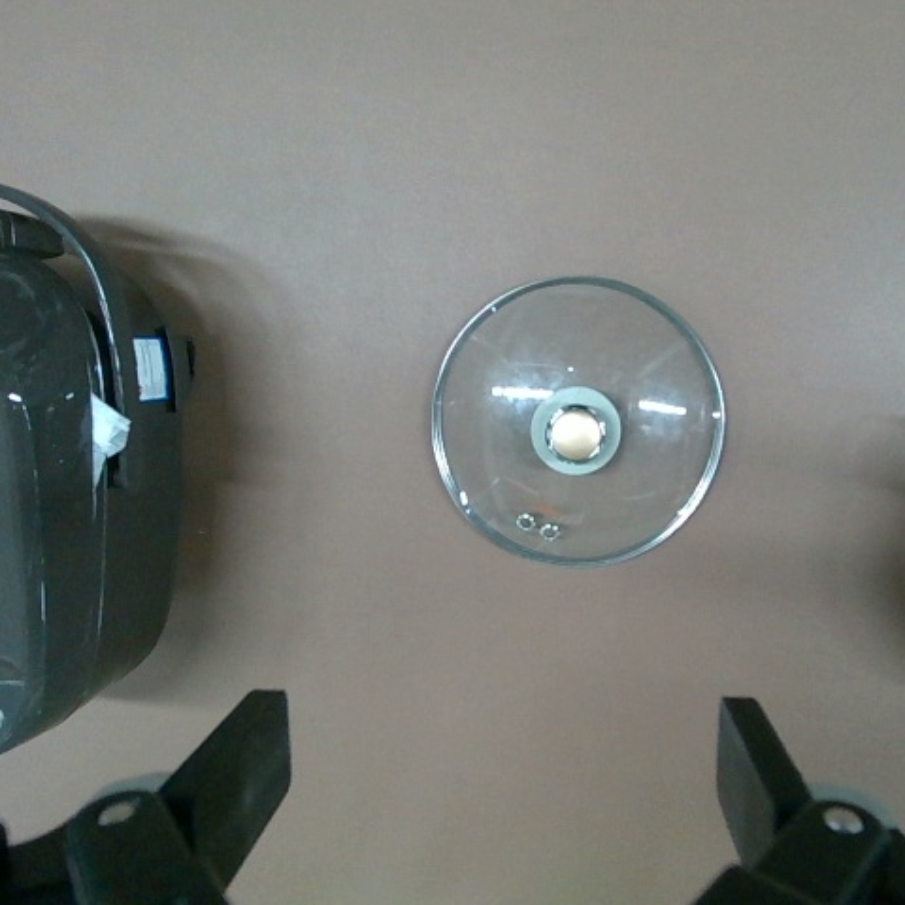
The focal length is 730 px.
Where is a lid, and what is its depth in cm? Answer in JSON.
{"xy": [579, 400], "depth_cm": 56.8}
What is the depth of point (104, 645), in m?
0.504
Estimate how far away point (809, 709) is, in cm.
63.5
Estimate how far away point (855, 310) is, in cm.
58.6
